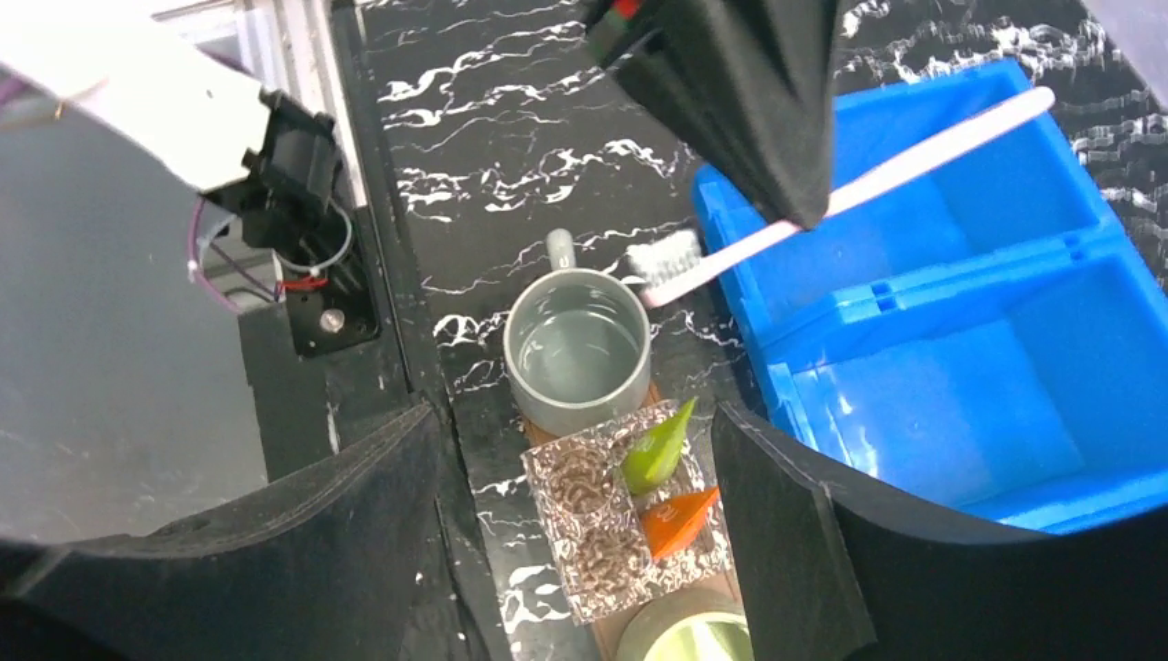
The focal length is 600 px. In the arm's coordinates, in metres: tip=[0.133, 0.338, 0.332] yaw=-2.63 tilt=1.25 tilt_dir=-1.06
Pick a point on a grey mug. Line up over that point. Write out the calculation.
Grey mug: at (577, 320)
Where the gripper would land: (573, 500)
Gap right in the image ≈ 0.003 m
Gap up in the image ≈ 0.137 m
Image right, in the arm's axes = (cos(yaw), sin(yaw)) = (cos(-2.63), sin(-2.63)) = (-0.872, -0.490)
Image up, in the arm's axes = (-sin(yaw), cos(yaw)) = (0.490, -0.872)
Move = gap right × image right + gap up × image up = 0.003 × (-0.872, -0.490) + 0.137 × (0.490, -0.872) = (0.065, -0.121) m
New position = tip + move = (0.133, 0.338) + (0.065, -0.121) = (0.198, 0.217) m
Length of the move = √(0.065² + (-0.121)²) = 0.137 m
Lined up before moving (within 0.02 m)? 0.137 ≥ 0.02, so no
